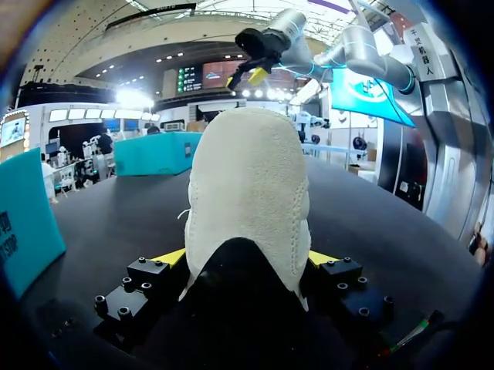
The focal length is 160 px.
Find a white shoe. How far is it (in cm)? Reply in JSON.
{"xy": [248, 186], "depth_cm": 7.7}
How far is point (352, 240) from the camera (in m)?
0.167
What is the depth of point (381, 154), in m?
1.386
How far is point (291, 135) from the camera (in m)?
0.081
